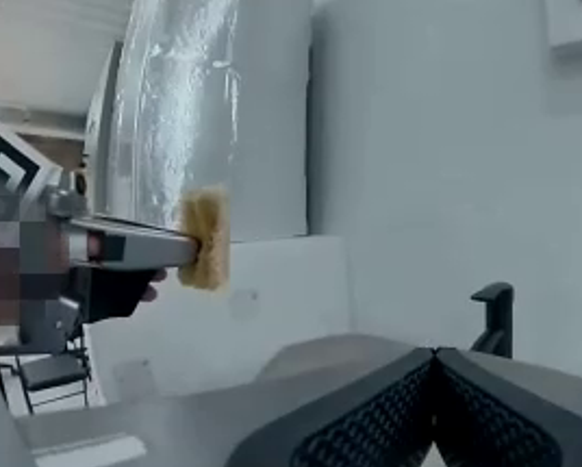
[request] Relative to the camera, is the tan scrubber at x=209, y=237 nearer than the point at x=444, y=92? Reply YES or NO.
[reply] YES
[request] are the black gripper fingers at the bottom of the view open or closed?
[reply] they look closed, with the tips meeting.
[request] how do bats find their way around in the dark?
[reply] most bats use echolocation, making sounds and listening for the echoes.
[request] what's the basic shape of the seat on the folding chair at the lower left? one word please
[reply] square
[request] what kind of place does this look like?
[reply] it looks like an indoor room with plain pale walls.
